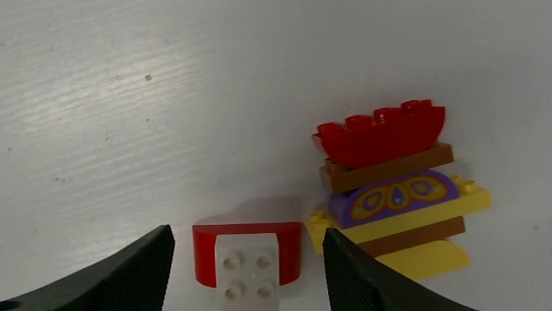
### Given the red lego at column 397, row 133, is the white lego at column 246, row 257 down or up from it in the picture?
down

### Compared with the white lego at column 246, row 257, is the red lego at column 397, row 133 further right or left in the photo?
right

### Is the red lego at column 397, row 133 more than 1cm in width?
yes

